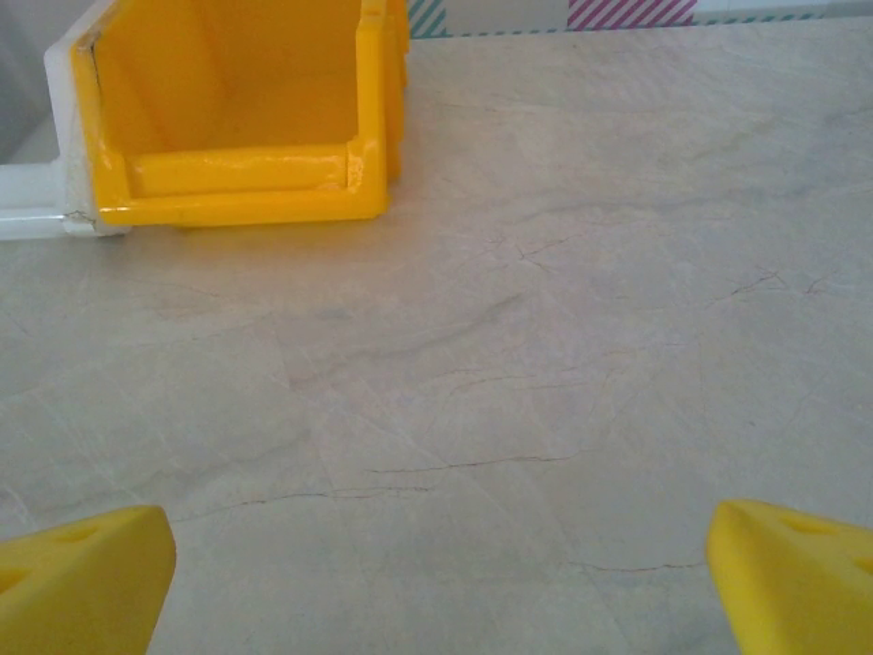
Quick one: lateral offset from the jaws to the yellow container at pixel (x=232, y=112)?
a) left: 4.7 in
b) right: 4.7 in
a
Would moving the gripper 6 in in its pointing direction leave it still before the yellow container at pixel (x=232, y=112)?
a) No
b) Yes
b
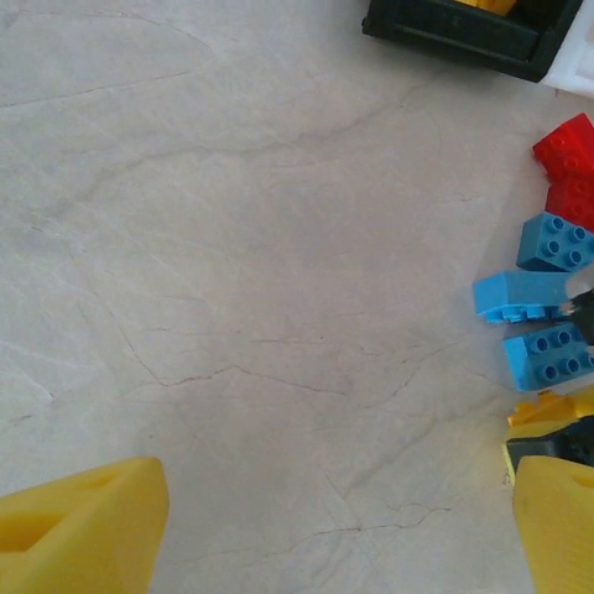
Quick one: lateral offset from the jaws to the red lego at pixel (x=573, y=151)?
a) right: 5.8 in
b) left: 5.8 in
a
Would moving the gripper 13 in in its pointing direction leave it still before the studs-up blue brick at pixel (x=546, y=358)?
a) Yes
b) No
b
